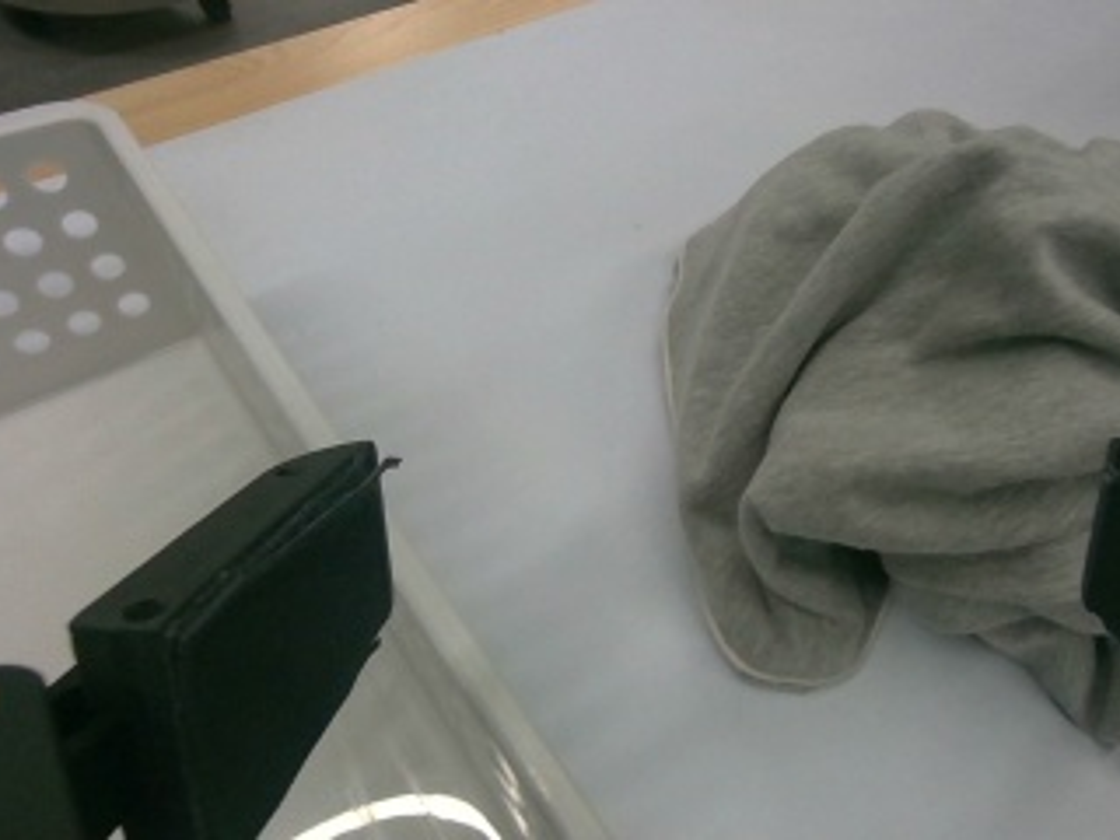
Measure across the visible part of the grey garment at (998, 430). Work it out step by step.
Physical size ≈ 11.9 cm
Edges: (961, 632), (1052, 140)
Apparent size = sqrt((1052 - 961)^2 + (632 - 140)^2) = 500 px
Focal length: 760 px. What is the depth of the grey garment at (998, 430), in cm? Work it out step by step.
Depth = focal length * physical size / apparent size = 760 * 11.9 / 500 = 18.1 cm
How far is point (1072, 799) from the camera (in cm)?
19.7
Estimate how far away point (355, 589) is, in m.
0.083
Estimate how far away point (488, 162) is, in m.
0.345
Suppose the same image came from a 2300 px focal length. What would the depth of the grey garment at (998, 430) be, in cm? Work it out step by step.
Depth = focal length * physical size / apparent size = 2300 * 11.9 / 500 = 54.7 cm
